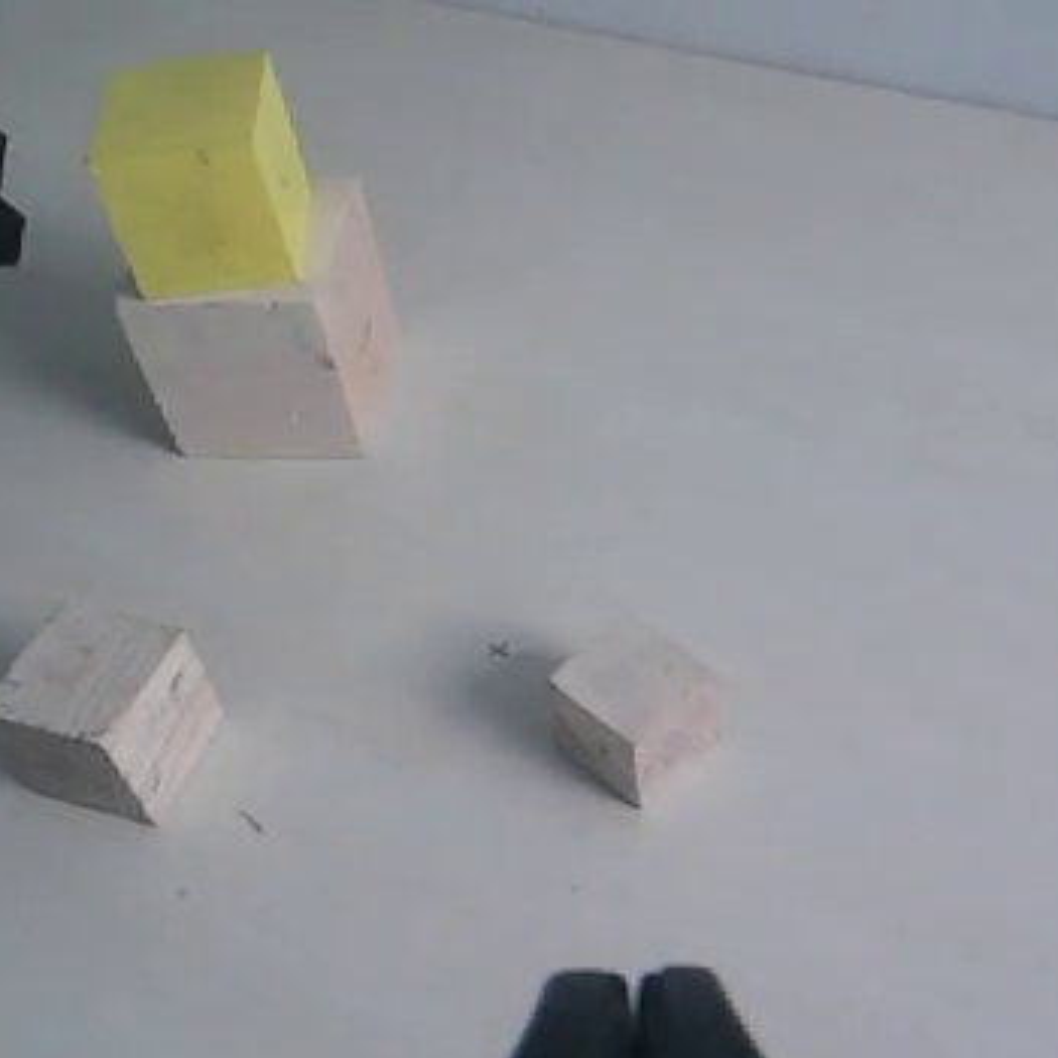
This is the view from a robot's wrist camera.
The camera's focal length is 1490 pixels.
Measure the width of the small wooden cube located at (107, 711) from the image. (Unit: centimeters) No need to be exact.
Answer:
7 centimeters.
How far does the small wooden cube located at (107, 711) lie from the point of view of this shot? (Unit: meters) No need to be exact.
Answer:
0.48 meters.
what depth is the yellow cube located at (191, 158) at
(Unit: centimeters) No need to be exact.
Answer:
52 centimeters.
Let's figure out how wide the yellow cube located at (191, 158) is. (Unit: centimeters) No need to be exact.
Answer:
7 centimeters.
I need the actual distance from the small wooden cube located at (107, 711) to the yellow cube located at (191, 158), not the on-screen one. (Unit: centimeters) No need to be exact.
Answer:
19 centimeters.
